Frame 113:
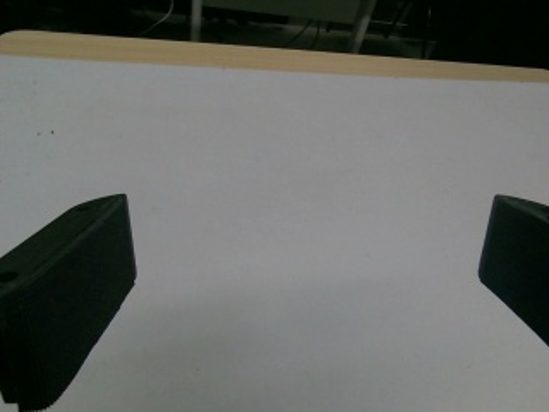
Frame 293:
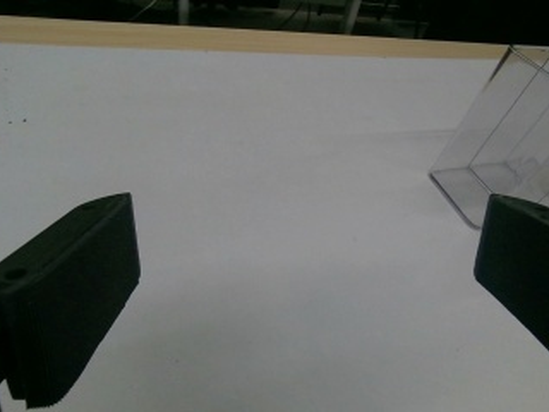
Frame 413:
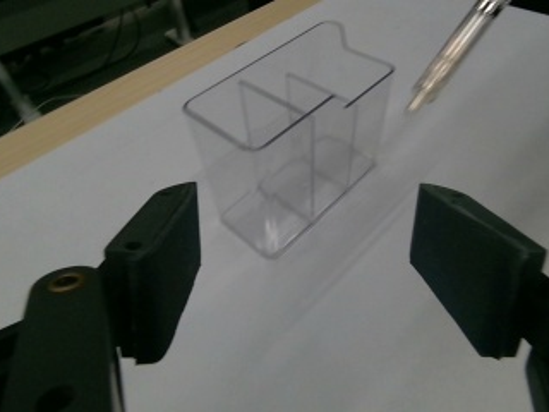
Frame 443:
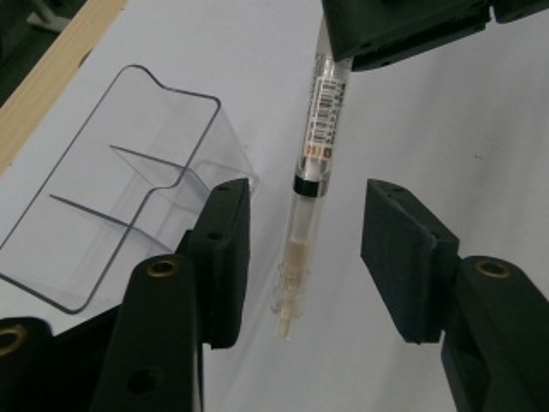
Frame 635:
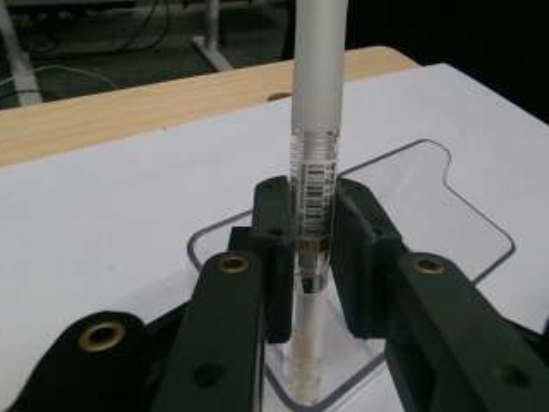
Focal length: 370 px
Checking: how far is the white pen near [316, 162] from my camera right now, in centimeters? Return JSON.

{"answer_cm": 9.8}

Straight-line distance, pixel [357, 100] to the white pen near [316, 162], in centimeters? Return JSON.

{"answer_cm": 31.3}

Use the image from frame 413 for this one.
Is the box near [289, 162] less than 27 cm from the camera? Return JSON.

{"answer": true}

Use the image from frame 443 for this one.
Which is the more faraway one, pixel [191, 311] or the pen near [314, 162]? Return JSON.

{"answer": "pen near [314, 162]"}

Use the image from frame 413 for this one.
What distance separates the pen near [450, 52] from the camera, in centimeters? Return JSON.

{"answer_cm": 16.0}

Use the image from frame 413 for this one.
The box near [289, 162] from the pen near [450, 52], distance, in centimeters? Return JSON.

{"answer_cm": 9.3}

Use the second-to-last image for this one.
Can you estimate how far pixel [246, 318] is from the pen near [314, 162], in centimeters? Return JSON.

{"answer_cm": 15.7}

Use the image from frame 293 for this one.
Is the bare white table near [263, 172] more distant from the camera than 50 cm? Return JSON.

{"answer": false}

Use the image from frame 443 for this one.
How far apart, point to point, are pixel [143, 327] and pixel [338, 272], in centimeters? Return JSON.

{"answer_cm": 19.3}

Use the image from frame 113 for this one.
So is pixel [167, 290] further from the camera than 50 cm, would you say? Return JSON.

{"answer": false}

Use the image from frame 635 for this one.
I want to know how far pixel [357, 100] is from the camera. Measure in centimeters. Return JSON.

{"answer_cm": 38.6}

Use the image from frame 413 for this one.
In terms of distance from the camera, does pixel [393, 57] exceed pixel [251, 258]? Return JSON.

{"answer": true}

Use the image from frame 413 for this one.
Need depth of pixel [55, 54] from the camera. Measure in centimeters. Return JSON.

{"answer_cm": 182.3}

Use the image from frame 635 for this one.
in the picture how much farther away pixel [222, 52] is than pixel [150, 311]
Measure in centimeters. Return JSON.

{"answer_cm": 154.9}

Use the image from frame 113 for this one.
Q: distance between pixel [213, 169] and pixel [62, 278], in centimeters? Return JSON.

{"answer_cm": 19.9}

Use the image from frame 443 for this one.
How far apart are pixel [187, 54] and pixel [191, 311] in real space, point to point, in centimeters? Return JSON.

{"answer_cm": 34.2}

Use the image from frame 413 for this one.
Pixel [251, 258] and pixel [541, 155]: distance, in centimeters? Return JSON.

{"answer_cm": 25.1}

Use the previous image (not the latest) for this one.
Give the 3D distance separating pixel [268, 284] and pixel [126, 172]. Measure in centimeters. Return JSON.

{"answer_cm": 11.6}

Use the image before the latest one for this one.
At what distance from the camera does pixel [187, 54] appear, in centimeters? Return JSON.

{"answer_cm": 35.6}

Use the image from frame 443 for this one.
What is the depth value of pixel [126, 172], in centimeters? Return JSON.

{"answer_cm": 23.6}

